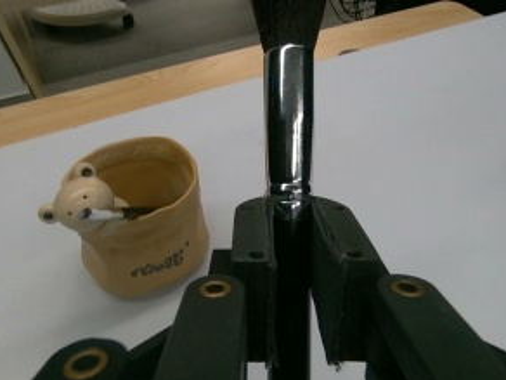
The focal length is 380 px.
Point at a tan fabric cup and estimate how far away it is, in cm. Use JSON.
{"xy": [144, 235], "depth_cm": 20.3}
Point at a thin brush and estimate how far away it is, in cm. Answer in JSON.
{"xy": [130, 210], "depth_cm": 19.9}
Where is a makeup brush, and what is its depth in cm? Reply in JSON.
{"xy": [288, 122], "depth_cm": 8.5}
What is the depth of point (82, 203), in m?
0.175
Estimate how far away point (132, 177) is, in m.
0.247
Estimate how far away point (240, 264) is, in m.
0.070
